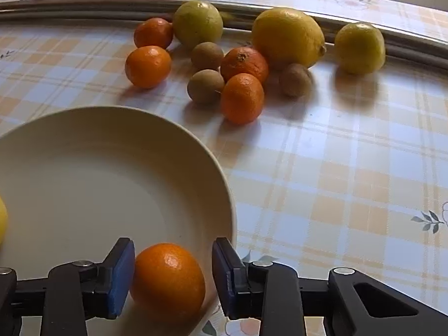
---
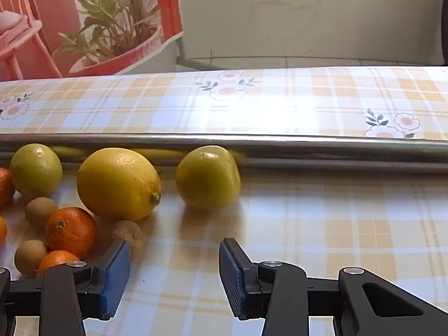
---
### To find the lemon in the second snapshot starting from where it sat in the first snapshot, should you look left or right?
left

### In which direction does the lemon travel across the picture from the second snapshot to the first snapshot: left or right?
right

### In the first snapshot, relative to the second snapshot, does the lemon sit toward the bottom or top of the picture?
top

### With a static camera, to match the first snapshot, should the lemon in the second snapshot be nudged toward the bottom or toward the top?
toward the top

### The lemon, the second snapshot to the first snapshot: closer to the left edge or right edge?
right edge

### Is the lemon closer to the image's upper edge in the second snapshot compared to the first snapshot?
no

